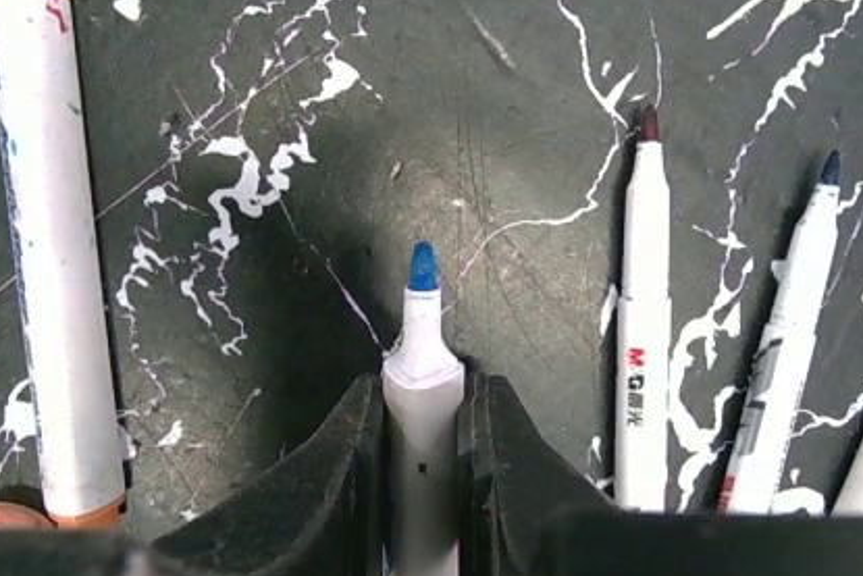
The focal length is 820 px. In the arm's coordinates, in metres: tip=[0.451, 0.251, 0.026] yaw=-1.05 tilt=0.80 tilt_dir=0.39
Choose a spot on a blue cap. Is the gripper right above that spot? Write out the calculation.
Blue cap: at (425, 279)
Where the gripper would land: (431, 388)
Gap right in the image ≈ -0.004 m
Gap up in the image ≈ 0.022 m
Image right, in the arm's axes = (cos(yaw), sin(yaw)) = (cos(-1.05), sin(-1.05)) = (0.498, -0.867)
Image up, in the arm's axes = (-sin(yaw), cos(yaw)) = (0.867, 0.498)
Move = gap right × image right + gap up × image up = -0.004 × (0.498, -0.867) + 0.022 × (0.867, 0.498) = (0.017, 0.014) m
Goal = tip + move = (0.451, 0.251) + (0.017, 0.014) = (0.468, 0.265) m
Distance to move = √(0.017² + 0.014²) = 0.022 m
Lined up (within 0.02 m)? 0.022 ≥ 0.02, so no
